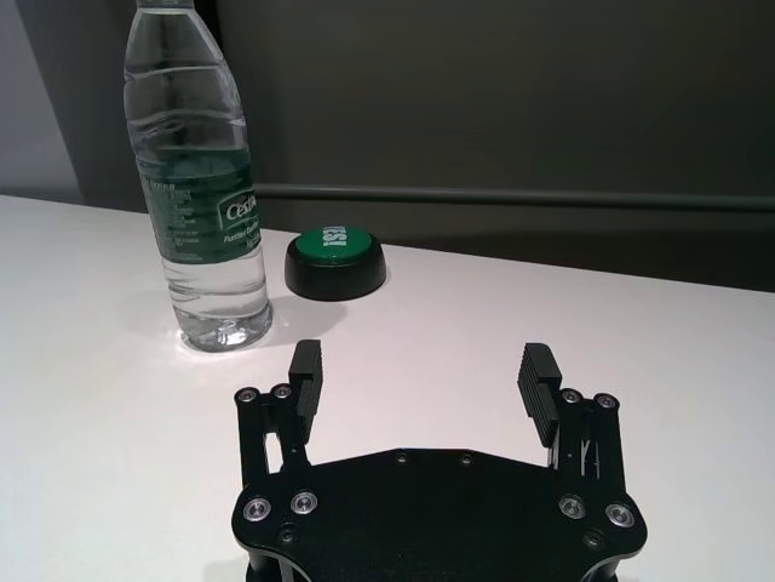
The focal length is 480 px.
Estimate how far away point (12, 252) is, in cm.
44.2
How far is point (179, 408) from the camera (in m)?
0.269
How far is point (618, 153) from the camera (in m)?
0.794
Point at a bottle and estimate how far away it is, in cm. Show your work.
Position in the image: (201, 205)
Edges: (141, 182), (250, 164)
Apparent span = sqrt((250 - 141)**2 + (182 - 164)**2) = 110 px
Physical span ~ 5.9 cm
Depth = focal length * physical span / apparent span = 480 * 5.9 / 110 = 25.7 cm
